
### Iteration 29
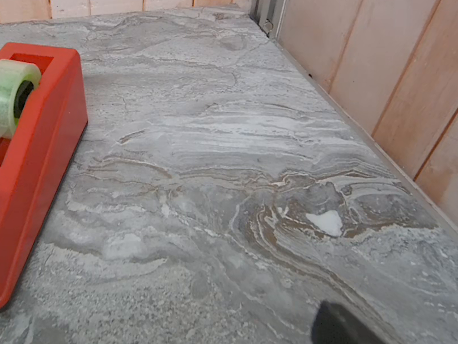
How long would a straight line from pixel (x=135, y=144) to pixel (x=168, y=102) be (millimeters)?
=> 60
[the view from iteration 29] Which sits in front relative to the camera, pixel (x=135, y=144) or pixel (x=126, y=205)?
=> pixel (x=126, y=205)
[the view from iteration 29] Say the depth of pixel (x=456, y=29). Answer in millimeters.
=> 314

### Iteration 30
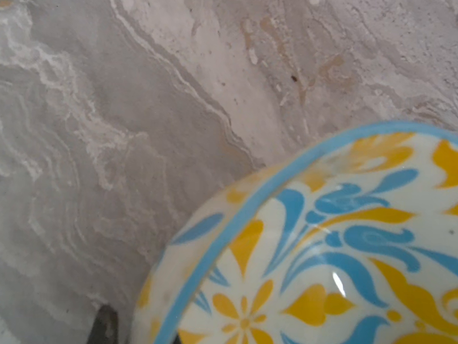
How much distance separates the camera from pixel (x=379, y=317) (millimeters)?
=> 152
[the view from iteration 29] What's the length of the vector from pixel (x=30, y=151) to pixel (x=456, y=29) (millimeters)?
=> 310

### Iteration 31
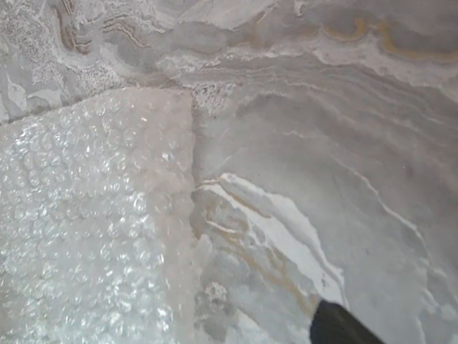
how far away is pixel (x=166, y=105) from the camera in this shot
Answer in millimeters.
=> 189
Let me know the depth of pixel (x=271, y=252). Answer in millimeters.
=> 169
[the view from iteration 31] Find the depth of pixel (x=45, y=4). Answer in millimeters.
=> 231
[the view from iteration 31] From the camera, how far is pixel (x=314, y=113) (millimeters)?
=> 168
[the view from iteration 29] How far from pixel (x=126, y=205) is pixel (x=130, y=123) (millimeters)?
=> 81
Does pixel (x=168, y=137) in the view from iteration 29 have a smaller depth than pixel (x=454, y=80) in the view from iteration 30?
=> no
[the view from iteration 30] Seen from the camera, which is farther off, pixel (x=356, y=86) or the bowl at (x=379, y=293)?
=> pixel (x=356, y=86)
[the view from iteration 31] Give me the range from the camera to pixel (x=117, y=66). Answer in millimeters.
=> 205
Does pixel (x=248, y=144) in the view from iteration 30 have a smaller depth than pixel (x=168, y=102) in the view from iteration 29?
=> yes
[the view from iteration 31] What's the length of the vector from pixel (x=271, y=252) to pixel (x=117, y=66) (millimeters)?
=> 121
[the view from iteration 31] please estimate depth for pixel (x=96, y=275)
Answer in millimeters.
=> 194
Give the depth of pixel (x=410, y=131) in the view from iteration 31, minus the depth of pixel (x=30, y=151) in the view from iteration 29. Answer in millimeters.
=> -40
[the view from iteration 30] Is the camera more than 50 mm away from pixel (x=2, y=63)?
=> yes
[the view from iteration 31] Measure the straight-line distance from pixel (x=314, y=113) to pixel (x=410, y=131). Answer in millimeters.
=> 33
